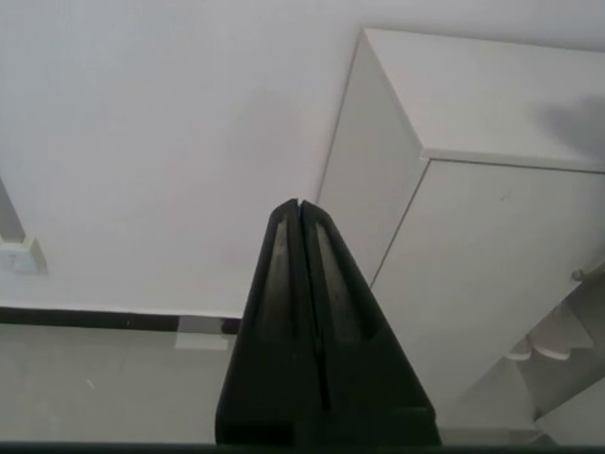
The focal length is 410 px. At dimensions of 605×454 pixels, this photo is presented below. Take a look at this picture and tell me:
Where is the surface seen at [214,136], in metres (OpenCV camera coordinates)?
(-0.143, -0.146, 0.657)

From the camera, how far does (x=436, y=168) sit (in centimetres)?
34.9

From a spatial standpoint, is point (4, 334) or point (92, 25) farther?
point (4, 334)

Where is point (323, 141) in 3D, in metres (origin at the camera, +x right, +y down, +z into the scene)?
(0.032, -0.140, 0.681)

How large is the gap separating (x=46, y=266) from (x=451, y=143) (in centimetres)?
86.0

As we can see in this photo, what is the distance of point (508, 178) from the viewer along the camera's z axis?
365 millimetres

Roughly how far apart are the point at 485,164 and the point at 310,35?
32.6cm

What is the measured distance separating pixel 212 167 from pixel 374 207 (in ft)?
1.121

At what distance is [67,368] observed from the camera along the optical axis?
37.03 inches

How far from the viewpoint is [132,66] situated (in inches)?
22.21

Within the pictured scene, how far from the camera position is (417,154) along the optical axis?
358mm

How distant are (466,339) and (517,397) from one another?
0.503 metres

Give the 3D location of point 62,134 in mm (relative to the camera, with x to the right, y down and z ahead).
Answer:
(-387, -150, 628)

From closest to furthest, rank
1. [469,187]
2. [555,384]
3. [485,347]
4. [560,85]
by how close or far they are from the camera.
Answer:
[469,187] < [560,85] < [485,347] < [555,384]

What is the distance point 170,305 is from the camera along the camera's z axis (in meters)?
0.984

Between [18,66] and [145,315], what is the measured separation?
0.638 m

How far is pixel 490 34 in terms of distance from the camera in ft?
1.902

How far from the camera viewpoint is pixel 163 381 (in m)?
0.968

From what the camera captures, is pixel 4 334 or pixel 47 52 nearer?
pixel 47 52

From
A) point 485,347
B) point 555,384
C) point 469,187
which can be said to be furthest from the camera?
point 555,384

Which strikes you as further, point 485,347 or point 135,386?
point 135,386

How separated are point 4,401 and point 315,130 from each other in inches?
36.13

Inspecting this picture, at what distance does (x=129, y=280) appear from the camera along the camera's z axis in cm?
90.5
